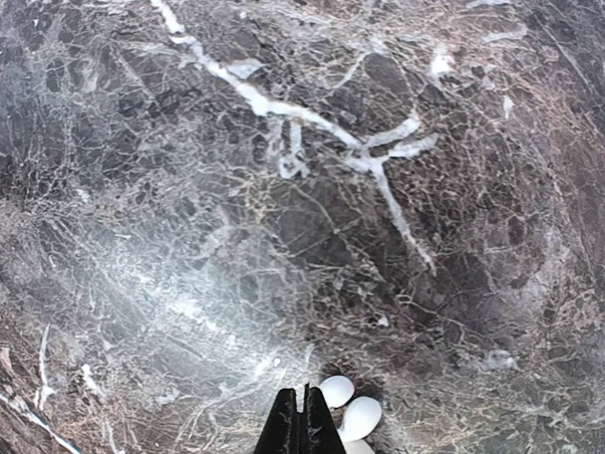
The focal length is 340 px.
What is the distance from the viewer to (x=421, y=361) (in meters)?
0.123

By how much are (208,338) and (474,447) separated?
13.2 centimetres

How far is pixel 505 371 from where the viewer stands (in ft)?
0.393

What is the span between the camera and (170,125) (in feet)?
0.413

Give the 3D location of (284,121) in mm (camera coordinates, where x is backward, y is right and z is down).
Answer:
(-121, -7, -38)

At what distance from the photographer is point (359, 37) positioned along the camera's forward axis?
11.5 centimetres

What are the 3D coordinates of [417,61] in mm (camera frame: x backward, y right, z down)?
(-114, 43, -62)

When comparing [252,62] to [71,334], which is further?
[71,334]

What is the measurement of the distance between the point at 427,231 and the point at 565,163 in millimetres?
68

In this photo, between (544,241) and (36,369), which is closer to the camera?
(544,241)

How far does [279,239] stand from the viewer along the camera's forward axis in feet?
0.410

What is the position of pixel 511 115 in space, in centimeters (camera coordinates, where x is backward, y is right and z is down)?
(-11.1, 8.1, -4.3)

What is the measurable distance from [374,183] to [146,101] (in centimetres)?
9.7

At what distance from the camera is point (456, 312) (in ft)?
0.394

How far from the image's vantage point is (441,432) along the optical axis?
0.125 metres

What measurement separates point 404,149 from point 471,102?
0.108ft

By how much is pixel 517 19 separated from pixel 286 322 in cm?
15.7

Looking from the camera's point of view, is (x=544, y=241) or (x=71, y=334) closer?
(x=544, y=241)

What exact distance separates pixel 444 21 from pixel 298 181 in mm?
87

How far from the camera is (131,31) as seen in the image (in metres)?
0.124

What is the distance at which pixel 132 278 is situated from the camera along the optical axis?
0.133 m
